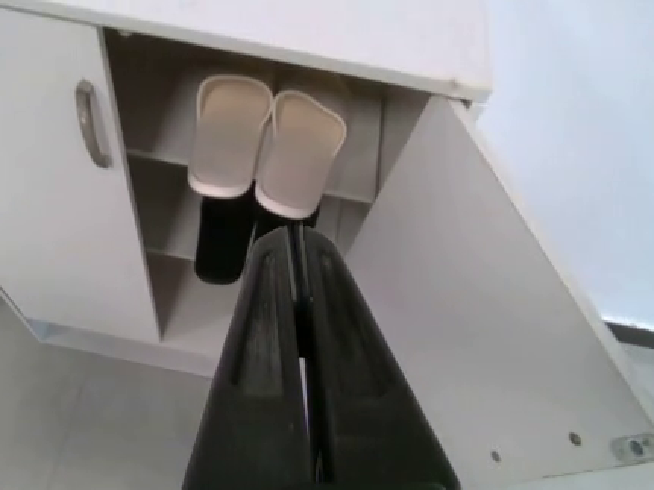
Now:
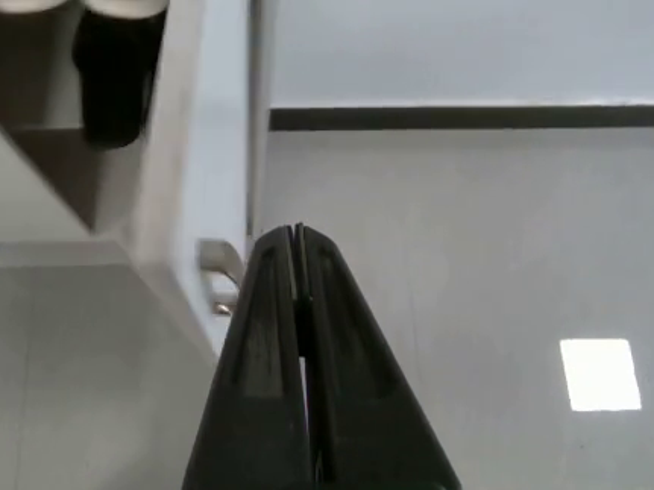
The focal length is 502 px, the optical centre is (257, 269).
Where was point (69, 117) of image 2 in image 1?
[186, 250]
